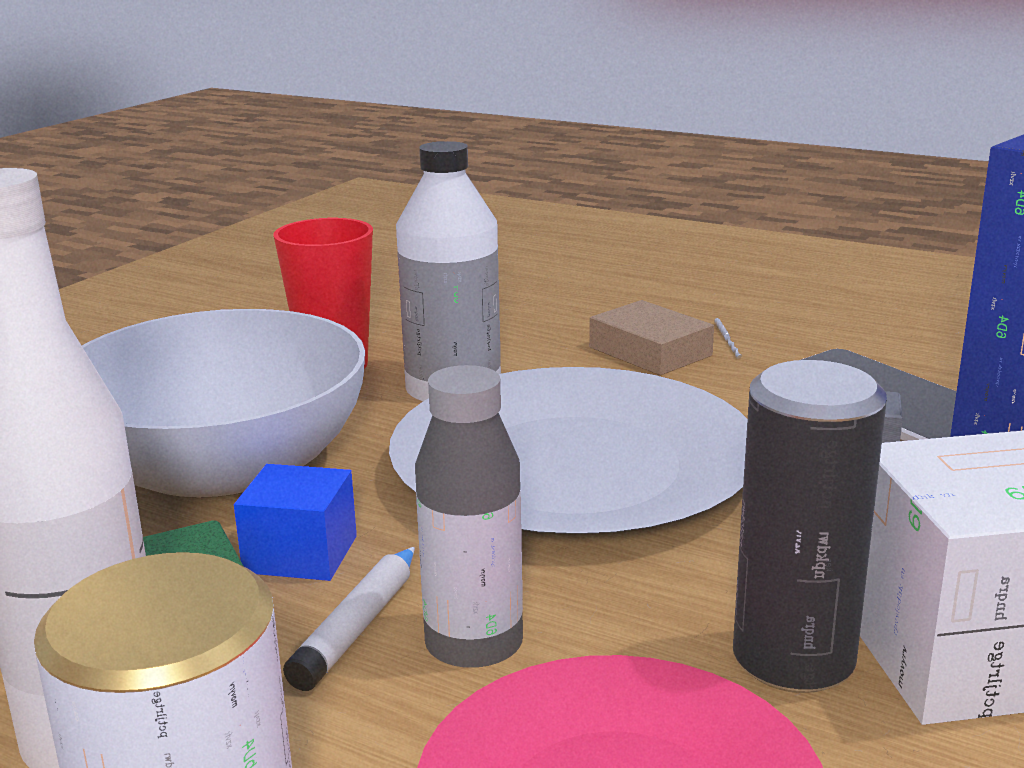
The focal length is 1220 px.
farther target (the bowl at x=225, y=387, point x=594, y=197) ... point x=594, y=197
farther target (point x=617, y=353, the bottle at x=469, y=522) ... point x=617, y=353
farther target (point x=484, y=477, point x=355, y=248) ... point x=355, y=248
farther target (the cup at x=328, y=270, point x=874, y=547) ... cup at x=328, y=270
farther target (point x=239, y=663, point x=670, y=406) ... point x=670, y=406
